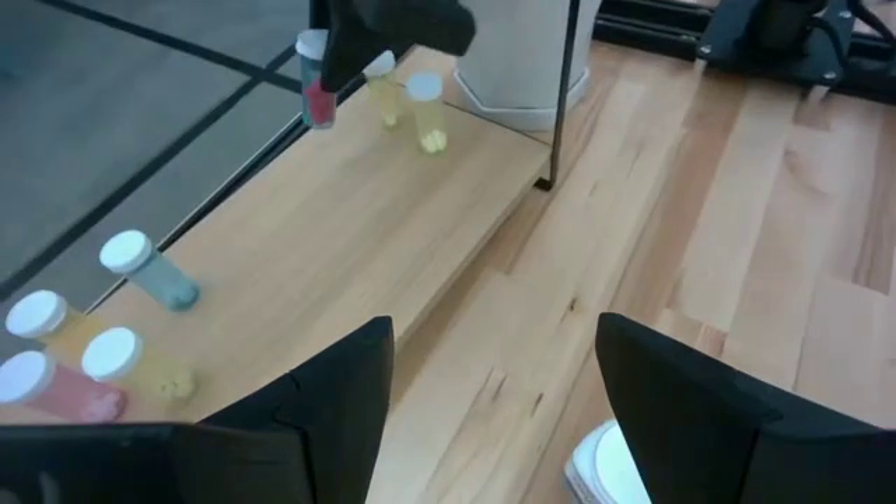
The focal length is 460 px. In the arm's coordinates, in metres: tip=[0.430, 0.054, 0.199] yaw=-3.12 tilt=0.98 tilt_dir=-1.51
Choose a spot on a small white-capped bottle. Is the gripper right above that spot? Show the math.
Small white-capped bottle: pixel (132, 258)
Where the gripper would land: (493, 486)
Offset right in the picture ≈ -0.203 m
Offset up in the picture ≈ 0.104 m
Picture right, in the arm's axes = (cos(yaw), sin(yaw)) = (cos(-3.12), sin(-3.12)) = (-1.000, -0.022)
Picture up, in the arm's axes = (-sin(yaw), cos(yaw)) = (0.022, -1.000)
Move = offset right × picture right + offset up × picture up = -0.203 × (-1.000, -0.022) + 0.104 × (0.022, -1.000) = (0.205, -0.100) m
Goal = tip + move = (0.430, 0.054) + (0.205, -0.100) = (0.635, -0.046) m
Distance to move = √(0.205² + (-0.100)²) = 0.228 m
Lined up (within 0.02 m)? 0.228 ≥ 0.02, so no
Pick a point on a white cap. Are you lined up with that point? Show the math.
White cap: pixel (35, 315)
Where the gripper would land: (493, 486)
Offset right in the picture ≈ -0.243 m
Offset up in the picture ≈ 0.069 m
Picture right, in the arm's axes = (cos(yaw), sin(yaw)) = (cos(-3.12), sin(-3.12)) = (-1.000, -0.022)
Picture up, in the arm's axes = (-sin(yaw), cos(yaw)) = (0.022, -1.000)
Move = offset right × picture right + offset up × picture up = -0.243 × (-1.000, -0.022) + 0.069 × (0.022, -1.000) = (0.245, -0.064) m
Goal = tip + move = (0.430, 0.054) + (0.245, -0.064) = (0.675, -0.010) m
Distance to move = √(0.245² + (-0.064)²) = 0.253 m
Lined up (within 0.02 m)? 0.253 ≥ 0.02, so no
